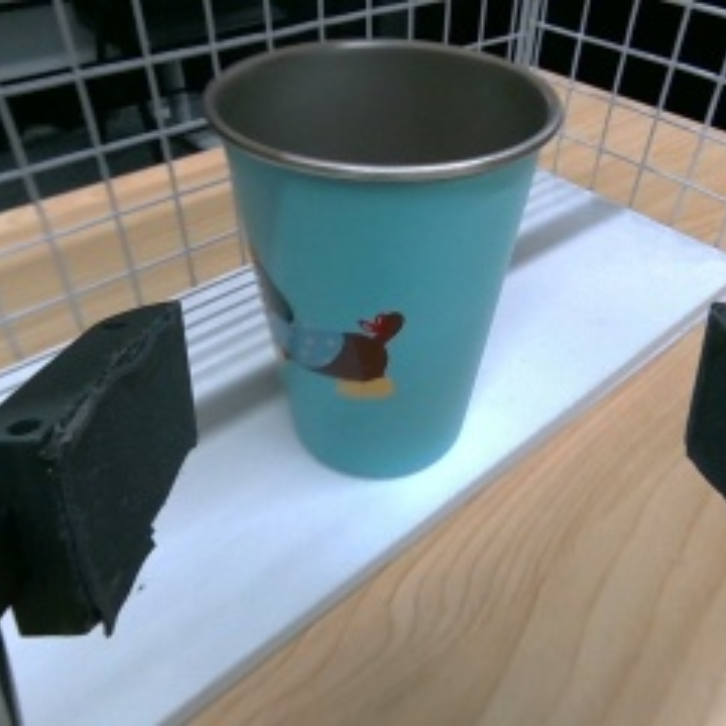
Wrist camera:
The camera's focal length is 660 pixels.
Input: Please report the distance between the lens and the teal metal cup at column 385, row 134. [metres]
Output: roughly 0.201 m
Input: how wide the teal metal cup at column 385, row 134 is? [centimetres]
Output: roughly 6.8 cm
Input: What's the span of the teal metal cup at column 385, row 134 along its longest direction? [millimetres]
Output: roughly 114 mm
